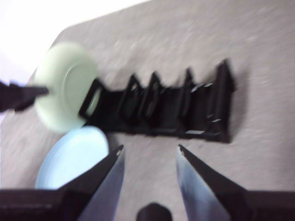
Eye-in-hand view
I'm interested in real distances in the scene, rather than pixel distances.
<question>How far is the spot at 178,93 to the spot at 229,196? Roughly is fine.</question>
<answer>Straight-line distance, the spot at 178,93 to the spot at 229,196: 37 cm.</answer>
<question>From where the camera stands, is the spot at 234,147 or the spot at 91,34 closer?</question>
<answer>Between the spot at 234,147 and the spot at 91,34, the lens is nearest to the spot at 234,147.</answer>
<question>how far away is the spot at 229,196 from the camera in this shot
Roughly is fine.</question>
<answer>The camera's distance to the spot at 229,196 comes out to 7 cm.</answer>
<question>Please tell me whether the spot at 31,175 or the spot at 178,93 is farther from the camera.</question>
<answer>Checking the spot at 31,175 against the spot at 178,93, the farther from the camera turns out to be the spot at 31,175.</answer>
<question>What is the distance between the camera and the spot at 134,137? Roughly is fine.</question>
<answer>The spot at 134,137 sits 45 cm from the camera.</answer>
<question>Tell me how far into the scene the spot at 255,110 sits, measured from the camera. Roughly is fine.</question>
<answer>The camera sees the spot at 255,110 at a depth of 35 cm.</answer>
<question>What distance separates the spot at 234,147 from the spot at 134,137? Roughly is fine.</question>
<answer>The vector from the spot at 234,147 to the spot at 134,137 has a length of 20 cm.</answer>
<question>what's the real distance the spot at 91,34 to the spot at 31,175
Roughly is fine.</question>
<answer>The segment joining the spot at 91,34 and the spot at 31,175 has a length of 55 cm.</answer>
